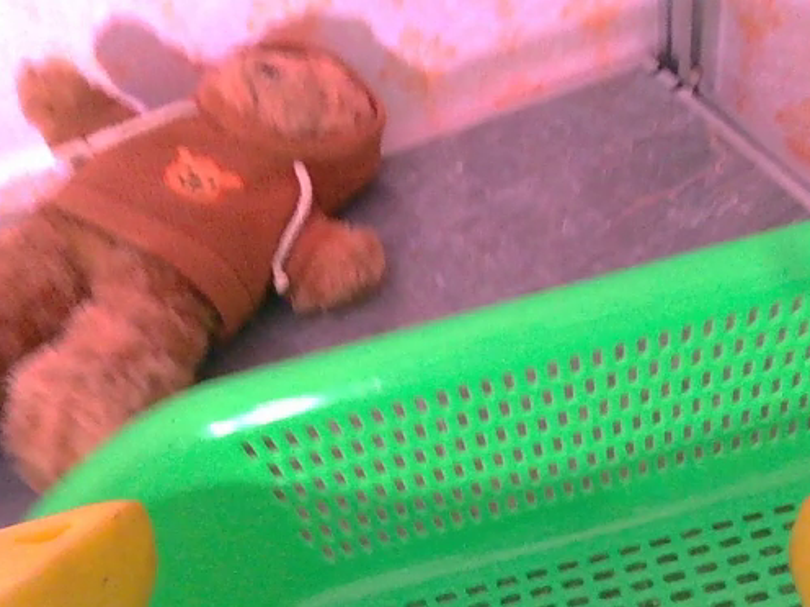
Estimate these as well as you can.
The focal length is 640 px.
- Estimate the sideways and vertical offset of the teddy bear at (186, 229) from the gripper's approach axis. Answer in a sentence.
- The gripper should go 14.0 cm to the left and 3.9 cm down.
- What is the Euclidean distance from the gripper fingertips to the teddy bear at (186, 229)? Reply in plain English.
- Distance from the fingertips to the teddy bear at (186, 229): 27.0 cm.
